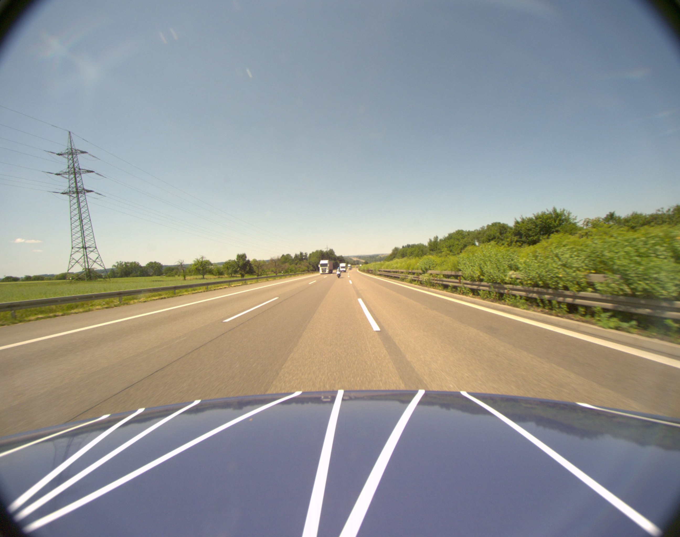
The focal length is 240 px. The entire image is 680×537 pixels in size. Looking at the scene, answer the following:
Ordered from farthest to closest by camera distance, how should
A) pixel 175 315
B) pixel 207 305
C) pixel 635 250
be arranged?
1. pixel 207 305
2. pixel 175 315
3. pixel 635 250

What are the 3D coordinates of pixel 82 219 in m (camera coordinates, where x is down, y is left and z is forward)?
(-13.54, 67.79, 62.45)

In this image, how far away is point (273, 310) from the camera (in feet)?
32.4

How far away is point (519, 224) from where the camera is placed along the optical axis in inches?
1625

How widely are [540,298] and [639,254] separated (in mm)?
2379

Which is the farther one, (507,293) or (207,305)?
(207,305)

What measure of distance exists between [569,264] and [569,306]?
105cm

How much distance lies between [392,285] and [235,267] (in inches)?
2294

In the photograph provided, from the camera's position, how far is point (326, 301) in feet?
39.3

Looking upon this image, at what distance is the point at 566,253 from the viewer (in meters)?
6.75

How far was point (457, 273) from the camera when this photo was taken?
12.0 m

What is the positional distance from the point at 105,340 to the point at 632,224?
4426 centimetres

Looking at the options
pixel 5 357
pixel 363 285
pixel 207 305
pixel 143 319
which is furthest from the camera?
pixel 363 285

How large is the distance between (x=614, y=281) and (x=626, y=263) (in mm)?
868

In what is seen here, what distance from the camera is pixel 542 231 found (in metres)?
38.0

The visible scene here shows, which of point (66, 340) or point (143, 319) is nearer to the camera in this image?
point (66, 340)

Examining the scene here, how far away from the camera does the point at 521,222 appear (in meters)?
42.4

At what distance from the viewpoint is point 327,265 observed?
6940 centimetres

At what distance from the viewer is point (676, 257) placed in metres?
4.14

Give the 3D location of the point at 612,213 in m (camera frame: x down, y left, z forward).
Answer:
(-7.91, -37.02, 32.65)

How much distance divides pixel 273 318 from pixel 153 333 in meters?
3.31

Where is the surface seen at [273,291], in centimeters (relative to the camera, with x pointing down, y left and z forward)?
(155, 517, 1828)

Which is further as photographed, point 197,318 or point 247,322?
point 197,318
